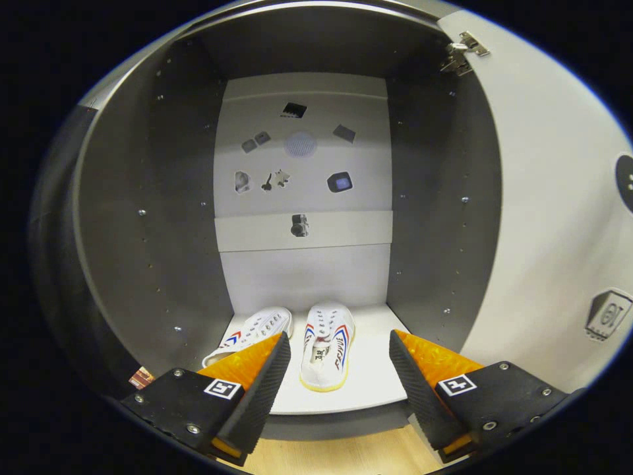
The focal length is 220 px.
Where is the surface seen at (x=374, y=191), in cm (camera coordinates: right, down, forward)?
(10.5, -9.8, 37.8)

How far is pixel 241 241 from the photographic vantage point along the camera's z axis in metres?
0.37

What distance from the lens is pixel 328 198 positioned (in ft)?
1.23

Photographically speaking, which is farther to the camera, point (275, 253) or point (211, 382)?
point (275, 253)

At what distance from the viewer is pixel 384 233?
0.39 meters

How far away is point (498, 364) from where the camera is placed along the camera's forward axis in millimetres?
54

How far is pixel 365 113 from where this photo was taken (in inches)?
13.95

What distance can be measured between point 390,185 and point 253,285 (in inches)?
13.39

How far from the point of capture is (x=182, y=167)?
24.7 centimetres

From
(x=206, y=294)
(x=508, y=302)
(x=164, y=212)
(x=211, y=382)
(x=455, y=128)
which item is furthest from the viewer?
(x=206, y=294)

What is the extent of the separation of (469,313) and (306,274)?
0.940ft

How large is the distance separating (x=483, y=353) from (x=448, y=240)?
0.15 metres

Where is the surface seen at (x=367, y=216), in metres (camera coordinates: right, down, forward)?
(0.091, -0.045, 0.380)

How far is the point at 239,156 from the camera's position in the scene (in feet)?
1.16

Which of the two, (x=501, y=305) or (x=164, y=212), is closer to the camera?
(x=501, y=305)

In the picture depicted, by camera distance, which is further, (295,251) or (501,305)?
(295,251)

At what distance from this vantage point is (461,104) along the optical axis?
0.15 metres

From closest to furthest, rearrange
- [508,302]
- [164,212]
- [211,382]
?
1. [211,382]
2. [508,302]
3. [164,212]

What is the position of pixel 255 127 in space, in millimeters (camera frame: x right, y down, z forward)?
(-120, -236, 347)

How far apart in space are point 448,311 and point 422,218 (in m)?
0.15

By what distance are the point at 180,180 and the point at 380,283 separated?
409 millimetres

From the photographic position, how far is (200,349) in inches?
9.18

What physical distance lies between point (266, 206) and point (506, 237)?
34.9 centimetres
